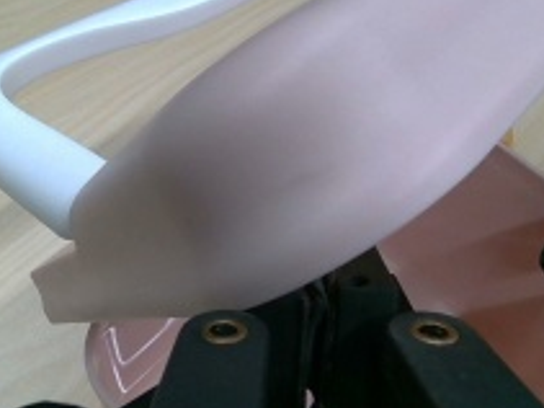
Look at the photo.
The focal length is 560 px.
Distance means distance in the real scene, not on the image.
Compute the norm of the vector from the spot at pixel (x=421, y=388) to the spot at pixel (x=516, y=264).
27.7 cm
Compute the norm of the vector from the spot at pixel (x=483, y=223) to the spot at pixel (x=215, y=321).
26.8 cm
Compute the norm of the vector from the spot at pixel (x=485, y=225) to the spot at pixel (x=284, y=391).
25.8 cm
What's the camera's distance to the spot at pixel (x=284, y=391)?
8.4 cm
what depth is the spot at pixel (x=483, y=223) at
31.5 cm
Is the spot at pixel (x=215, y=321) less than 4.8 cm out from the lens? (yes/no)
no
